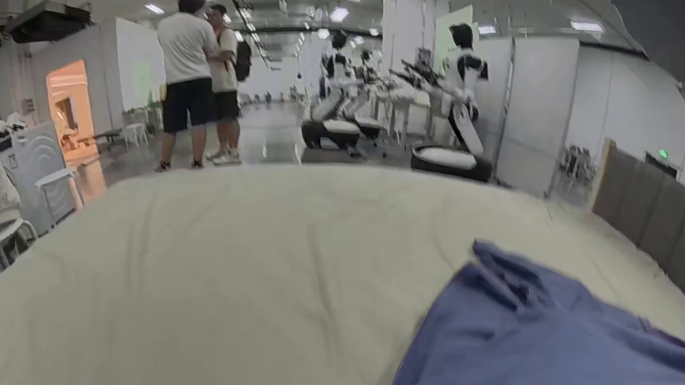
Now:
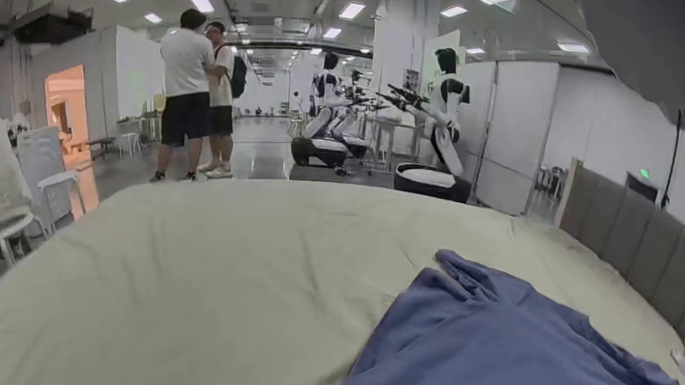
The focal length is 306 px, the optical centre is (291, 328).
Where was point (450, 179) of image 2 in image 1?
[470, 159]
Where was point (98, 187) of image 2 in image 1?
[106, 179]
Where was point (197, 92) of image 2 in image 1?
[198, 77]
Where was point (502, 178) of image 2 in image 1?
[523, 158]
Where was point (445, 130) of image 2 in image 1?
[463, 108]
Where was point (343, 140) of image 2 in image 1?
[355, 121]
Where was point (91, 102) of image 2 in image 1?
[94, 96]
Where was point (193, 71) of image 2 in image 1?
[193, 56]
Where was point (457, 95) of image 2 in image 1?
[474, 71]
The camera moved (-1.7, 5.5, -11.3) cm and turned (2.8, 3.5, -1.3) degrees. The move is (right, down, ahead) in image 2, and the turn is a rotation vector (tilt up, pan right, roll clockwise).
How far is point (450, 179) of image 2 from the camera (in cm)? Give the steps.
In image 1: (470, 159)
Lens distortion: too large to triangulate
Estimated depth: about 233.8 cm
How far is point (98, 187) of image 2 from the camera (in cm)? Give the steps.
In image 1: (106, 179)
Lens distortion: too large to triangulate
Estimated depth: about 314.7 cm
